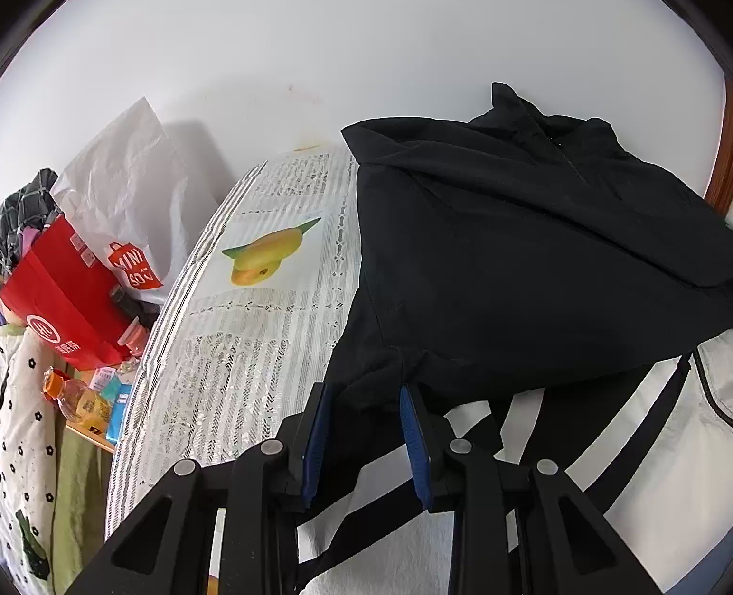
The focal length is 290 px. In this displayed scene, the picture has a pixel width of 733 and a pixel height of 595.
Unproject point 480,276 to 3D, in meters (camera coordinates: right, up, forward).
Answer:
(0.066, 0.013, 0.161)

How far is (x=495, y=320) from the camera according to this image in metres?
0.14

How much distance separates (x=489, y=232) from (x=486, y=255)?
0.082 feet

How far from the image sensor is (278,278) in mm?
193

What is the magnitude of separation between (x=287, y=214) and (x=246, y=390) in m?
0.16

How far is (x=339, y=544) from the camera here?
77 mm

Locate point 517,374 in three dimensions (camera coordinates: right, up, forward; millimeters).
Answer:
(67, -33, 116)

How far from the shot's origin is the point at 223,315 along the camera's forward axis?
178mm

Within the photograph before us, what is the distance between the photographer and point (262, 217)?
0.25m

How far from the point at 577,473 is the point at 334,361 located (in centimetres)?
12.9

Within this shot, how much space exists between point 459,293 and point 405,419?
0.251ft

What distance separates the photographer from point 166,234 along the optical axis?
0.33 metres

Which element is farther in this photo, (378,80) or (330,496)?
(378,80)

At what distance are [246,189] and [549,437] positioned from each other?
0.35m

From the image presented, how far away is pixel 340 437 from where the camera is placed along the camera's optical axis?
0.11 m

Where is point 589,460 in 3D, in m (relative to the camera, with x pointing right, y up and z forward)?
(0.101, -0.071, 0.088)

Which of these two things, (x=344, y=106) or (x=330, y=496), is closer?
(x=330, y=496)

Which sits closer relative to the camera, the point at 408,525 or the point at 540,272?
the point at 408,525

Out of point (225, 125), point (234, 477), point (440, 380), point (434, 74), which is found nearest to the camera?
point (234, 477)

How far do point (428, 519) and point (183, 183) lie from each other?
1.425 ft

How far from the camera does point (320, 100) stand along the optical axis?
0.31 meters

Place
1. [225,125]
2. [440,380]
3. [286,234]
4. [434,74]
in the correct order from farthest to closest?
1. [225,125]
2. [434,74]
3. [286,234]
4. [440,380]

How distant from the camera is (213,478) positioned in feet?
0.21
